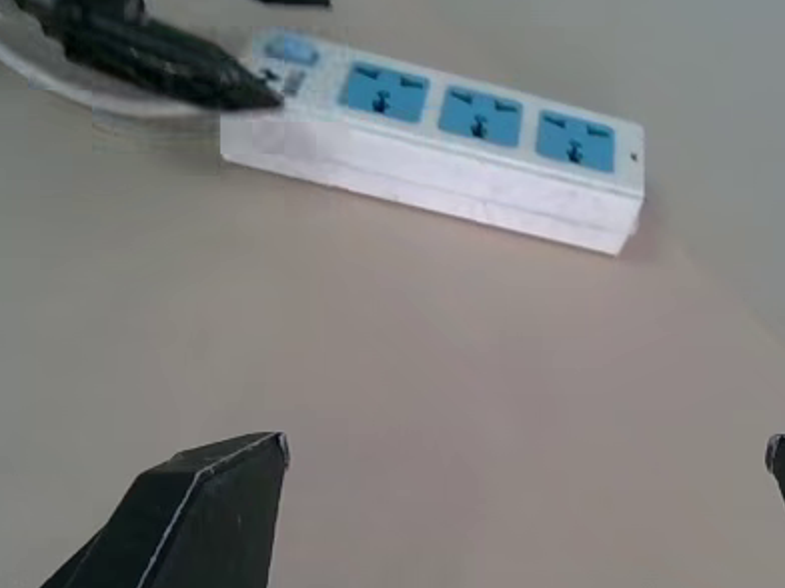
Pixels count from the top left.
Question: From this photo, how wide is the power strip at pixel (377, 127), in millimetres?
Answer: ~60 mm

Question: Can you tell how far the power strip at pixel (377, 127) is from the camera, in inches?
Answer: ~12.5 in

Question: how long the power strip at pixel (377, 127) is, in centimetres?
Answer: ~15.1 cm

